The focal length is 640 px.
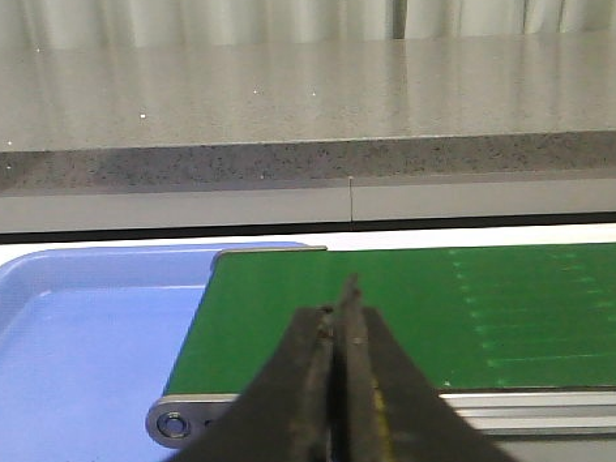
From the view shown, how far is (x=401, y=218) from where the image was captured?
0.634 m

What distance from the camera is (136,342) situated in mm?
472

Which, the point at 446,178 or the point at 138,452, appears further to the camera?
the point at 446,178

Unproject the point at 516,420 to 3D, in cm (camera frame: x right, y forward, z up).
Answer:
(9.9, 30.6, -9.0)

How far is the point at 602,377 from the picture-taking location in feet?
1.006

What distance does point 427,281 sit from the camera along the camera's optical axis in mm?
400

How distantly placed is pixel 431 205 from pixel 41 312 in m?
0.358

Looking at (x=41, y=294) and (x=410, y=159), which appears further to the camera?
(x=410, y=159)

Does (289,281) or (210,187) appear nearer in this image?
(289,281)

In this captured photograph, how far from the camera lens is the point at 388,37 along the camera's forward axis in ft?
3.696

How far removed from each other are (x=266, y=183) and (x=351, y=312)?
50.3 cm

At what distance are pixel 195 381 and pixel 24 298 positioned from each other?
263mm

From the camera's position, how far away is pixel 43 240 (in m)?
0.651

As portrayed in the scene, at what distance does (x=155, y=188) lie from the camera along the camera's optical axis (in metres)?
0.620

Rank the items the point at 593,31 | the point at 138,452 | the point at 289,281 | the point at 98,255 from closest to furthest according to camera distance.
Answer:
the point at 138,452 → the point at 289,281 → the point at 98,255 → the point at 593,31

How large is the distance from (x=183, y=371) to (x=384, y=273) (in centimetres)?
14.4

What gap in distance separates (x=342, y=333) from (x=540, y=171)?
0.541 metres

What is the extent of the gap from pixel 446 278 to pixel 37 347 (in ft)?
0.966

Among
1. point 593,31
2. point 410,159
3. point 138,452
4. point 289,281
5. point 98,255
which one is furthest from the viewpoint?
point 593,31

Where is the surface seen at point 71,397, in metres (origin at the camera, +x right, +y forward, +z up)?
(-0.150, 0.422, -0.105)

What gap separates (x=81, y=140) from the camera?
628 millimetres

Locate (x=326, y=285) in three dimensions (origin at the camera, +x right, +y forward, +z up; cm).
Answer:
(1.2, 40.3, -3.4)

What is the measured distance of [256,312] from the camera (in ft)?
1.244
